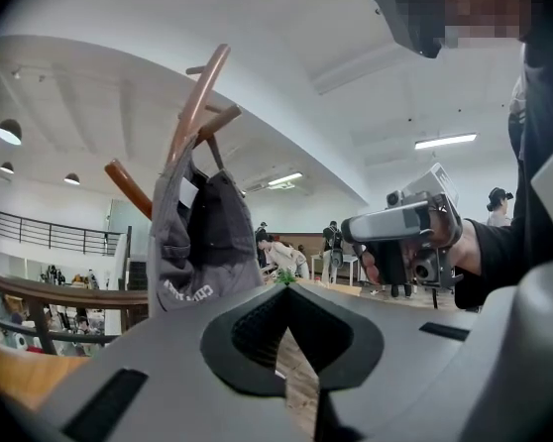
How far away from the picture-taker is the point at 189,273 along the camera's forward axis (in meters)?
0.170

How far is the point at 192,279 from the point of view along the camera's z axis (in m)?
0.181

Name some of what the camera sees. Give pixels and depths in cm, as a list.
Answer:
- brown wooden coat stand (198, 106): 18.9 cm

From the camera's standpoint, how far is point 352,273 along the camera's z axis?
11.250ft

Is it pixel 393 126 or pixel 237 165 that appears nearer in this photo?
pixel 393 126

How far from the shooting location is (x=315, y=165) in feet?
5.546

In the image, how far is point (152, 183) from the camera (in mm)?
4052

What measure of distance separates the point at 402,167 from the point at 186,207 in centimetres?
451.6

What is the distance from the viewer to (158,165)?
12.776 feet

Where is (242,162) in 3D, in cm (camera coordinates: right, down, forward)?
(-98.0, -164.6, 399.4)

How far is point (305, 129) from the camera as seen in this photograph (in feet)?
4.892

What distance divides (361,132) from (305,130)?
1.922 metres

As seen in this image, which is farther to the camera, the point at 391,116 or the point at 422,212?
the point at 391,116

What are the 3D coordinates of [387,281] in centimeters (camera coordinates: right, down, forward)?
(13.9, 8.0, 15.5)

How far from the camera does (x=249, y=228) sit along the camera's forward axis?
0.671 feet

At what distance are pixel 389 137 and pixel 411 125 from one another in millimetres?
538

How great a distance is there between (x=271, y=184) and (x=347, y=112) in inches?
113.25

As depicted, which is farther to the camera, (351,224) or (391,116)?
(391,116)
